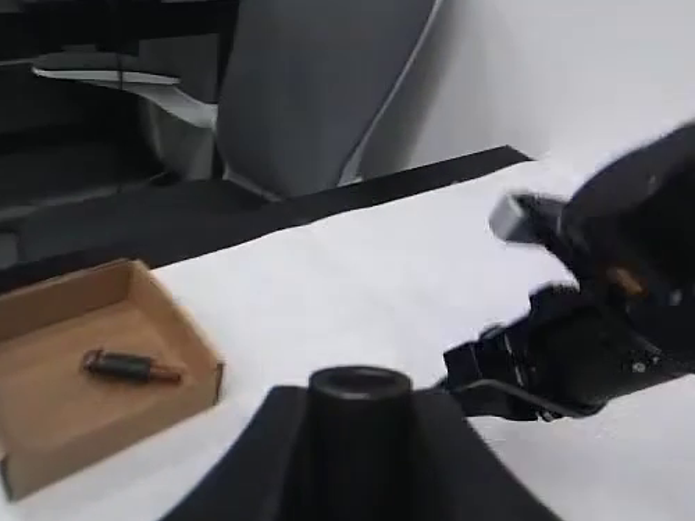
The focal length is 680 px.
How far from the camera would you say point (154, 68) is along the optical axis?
4.310ft

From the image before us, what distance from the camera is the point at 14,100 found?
237.3 cm

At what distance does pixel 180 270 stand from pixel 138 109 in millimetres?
1634

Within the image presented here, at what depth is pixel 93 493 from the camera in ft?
1.487

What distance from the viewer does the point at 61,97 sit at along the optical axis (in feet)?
7.979

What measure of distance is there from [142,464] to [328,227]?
344 millimetres

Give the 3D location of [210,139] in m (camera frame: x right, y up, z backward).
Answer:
(-0.332, 0.294, -1.663)

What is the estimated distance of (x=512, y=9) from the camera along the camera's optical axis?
3.041 feet

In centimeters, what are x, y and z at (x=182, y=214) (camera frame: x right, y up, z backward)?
(-30.8, 8.6, -128.7)

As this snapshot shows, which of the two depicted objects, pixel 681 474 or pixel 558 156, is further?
pixel 558 156

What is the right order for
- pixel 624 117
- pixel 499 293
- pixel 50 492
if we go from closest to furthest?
pixel 50 492, pixel 499 293, pixel 624 117

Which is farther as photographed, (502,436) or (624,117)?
(624,117)

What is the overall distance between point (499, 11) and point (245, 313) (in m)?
0.594

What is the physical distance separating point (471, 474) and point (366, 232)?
661 mm

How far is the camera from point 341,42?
1065 mm

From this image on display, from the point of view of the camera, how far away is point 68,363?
21.33 inches

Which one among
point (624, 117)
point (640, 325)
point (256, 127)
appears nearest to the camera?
point (640, 325)

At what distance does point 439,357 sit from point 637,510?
0.617 feet

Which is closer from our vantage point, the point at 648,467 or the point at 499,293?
the point at 648,467

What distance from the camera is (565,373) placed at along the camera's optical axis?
354mm

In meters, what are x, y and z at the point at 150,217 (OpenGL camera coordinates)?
(-0.362, 0.079, -1.266)

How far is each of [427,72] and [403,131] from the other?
11.7 cm

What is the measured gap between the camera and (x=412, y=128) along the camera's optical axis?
1159mm
